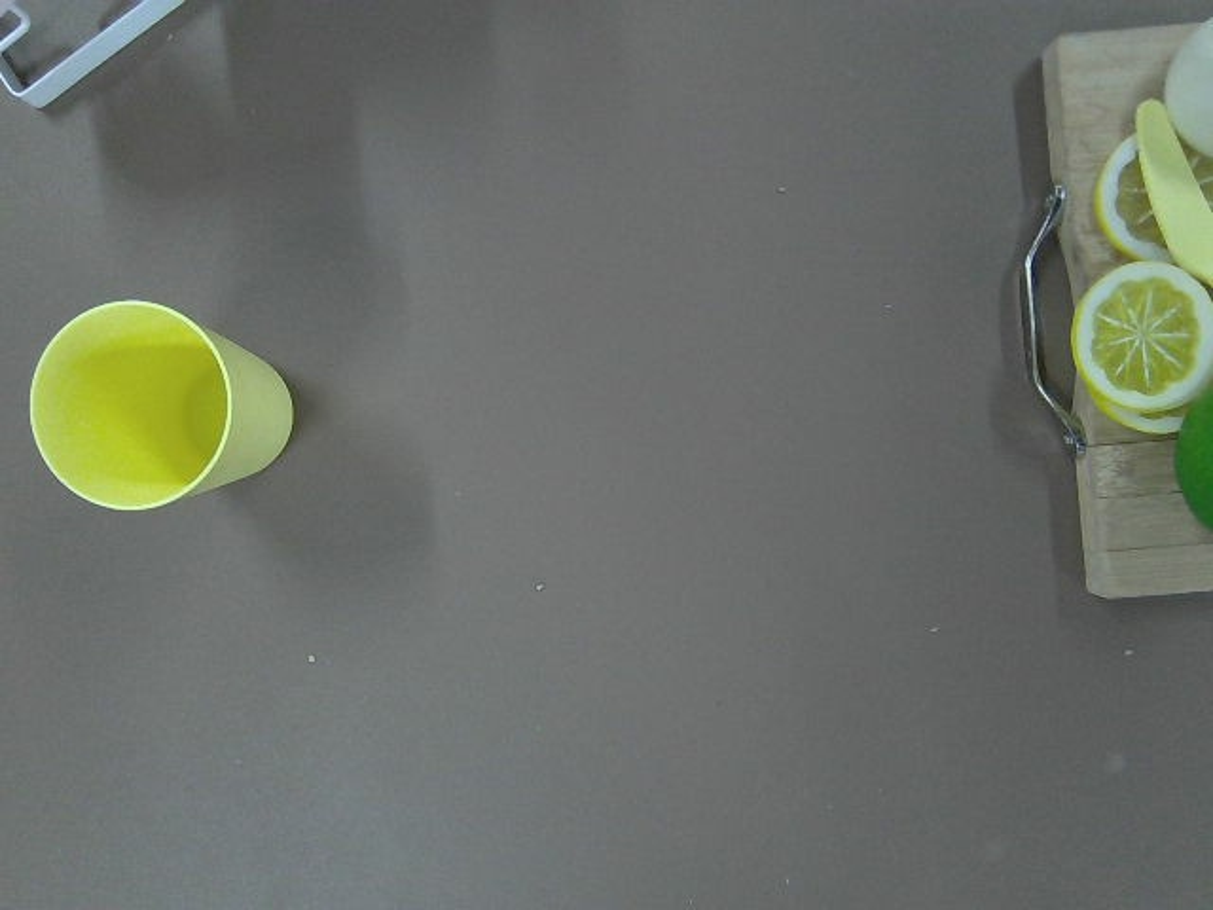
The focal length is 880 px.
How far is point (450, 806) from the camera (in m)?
0.397
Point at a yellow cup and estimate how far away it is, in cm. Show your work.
Pixel: (154, 412)
Opposite edges: (106, 507), (202, 328)
Size in pixels = √((202 - 106)² + (507 - 328)²) = 203 px
True size ≈ 8.4 cm
Distance from the camera = focal length × true size / size in pixels = 880 × 8.4 / 203 = 36.4 cm
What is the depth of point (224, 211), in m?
0.402
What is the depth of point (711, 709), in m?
0.392
